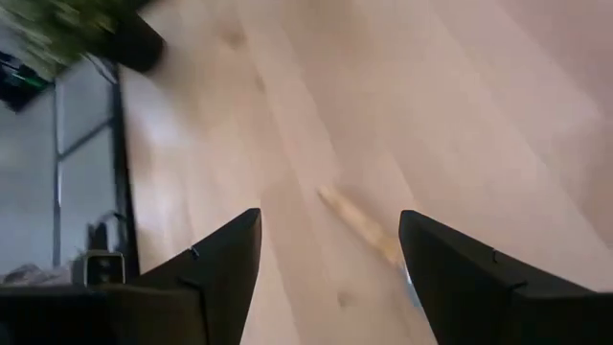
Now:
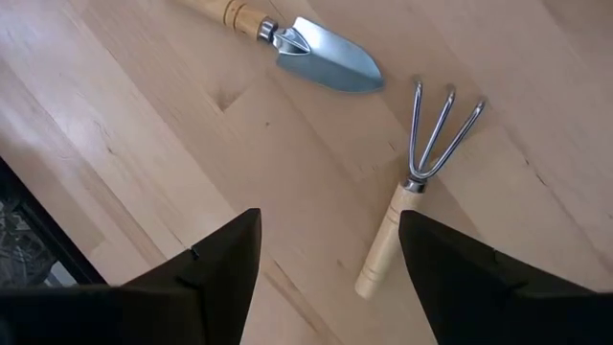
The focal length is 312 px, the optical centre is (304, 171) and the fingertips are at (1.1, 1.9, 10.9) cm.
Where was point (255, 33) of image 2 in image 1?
[396, 265]
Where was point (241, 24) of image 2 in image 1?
[385, 252]
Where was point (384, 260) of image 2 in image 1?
out of view
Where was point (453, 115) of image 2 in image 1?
out of view
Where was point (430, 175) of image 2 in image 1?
out of view
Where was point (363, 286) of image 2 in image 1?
out of view
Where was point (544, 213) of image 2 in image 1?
out of view
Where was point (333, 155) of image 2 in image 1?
out of view
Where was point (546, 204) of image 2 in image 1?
out of view
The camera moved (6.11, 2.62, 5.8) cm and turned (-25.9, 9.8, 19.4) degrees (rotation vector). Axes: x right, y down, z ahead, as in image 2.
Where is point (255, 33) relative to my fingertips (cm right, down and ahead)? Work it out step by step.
Same point in image 1: (396, 265)
Lens distortion: small
With the camera's turn undone = (396, 265) rotated by (25.9, -9.8, -19.4) degrees = (341, 97)
Shift in x = 341 − 255 = 86 px
Pixels from centre = 341 − 304 = 37 px
Depth = (focal length × move right − pixels from centre × move ahead) ÷ shift = (312 × 6.11 − 37 × 5.8) ÷ 86 = (1906.32 − 214.6) ÷ 86 = 1691.72 ÷ 86 = 19.7 cm
Right of the camera = (x − centre x) × depth ÷ focal length = (255 − 304) × 19.7 ÷ 312 = -3.1 cm
Down from the camera = (y − centre y) × depth ÷ focal length = (33 − 171) × 19.7 ÷ 312 = -8.7 cm
From the fingertips = (right, down, depth) − fingertips = (-3.1, -8.7, 19.7) − (1.1, 1.9, 10.9) = (-4.2, -10.6, 8.8) cm
Between the fingers? no
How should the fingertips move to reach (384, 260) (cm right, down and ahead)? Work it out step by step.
Same point in image 1: out of view, so can't triangulate
Depth ≈ 21.0 cm
Right of the camera = (x − centre x) × depth ÷ focal length = (384 − 304) × 21.0 ÷ 312 = 5.4 cm
Down from the camera = (y − centre y) × depth ÷ focal length = (260 − 171) × 21.0 ÷ 312 = 6.0 cm
From the fingertips = (right, down, depth) − fingertips = (5.4, 6.0, 21.0) − (1.1, 1.9, 10.9) = (4.3, 4.1, 10.1) cm
Between the fingers? no
